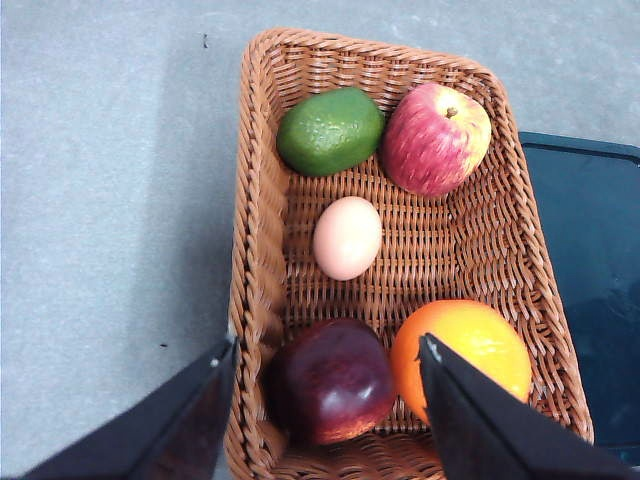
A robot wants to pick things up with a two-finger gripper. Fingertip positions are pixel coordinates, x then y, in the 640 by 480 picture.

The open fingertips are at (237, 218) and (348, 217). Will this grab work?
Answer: No

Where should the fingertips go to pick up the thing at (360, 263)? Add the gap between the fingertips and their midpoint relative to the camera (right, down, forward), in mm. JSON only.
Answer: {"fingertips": [[294, 243], [386, 250]], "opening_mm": 65, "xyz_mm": [6, 5, 310]}

